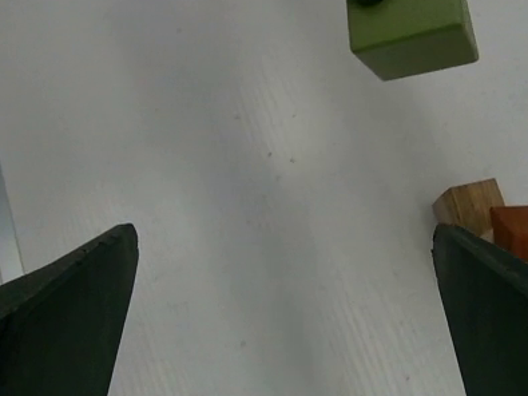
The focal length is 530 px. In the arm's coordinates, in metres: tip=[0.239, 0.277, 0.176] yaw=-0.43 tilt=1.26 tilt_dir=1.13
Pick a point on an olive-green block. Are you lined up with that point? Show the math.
Olive-green block: at (419, 31)
Spot straight below the gripper: (282, 302)
Error right in the image ≈ 0.032 m
Error up in the image ≈ 0.040 m
Image right, in the arm's axes = (cos(yaw), sin(yaw)) = (cos(-0.43), sin(-0.43)) = (0.909, -0.417)
Image up, in the arm's axes = (-sin(yaw), cos(yaw)) = (0.417, 0.909)
Move = error right · image right + error up · image up = 0.032 · (0.909, -0.417) + 0.040 · (0.417, 0.909) = (0.046, 0.023) m
New position = tip + move = (0.239, 0.277) + (0.046, 0.023) = (0.285, 0.300) m
Length of the move = √(0.046² + 0.023²) = 0.051 m
Lined up (within 0.02 m)? 0.051 ≥ 0.02, so no
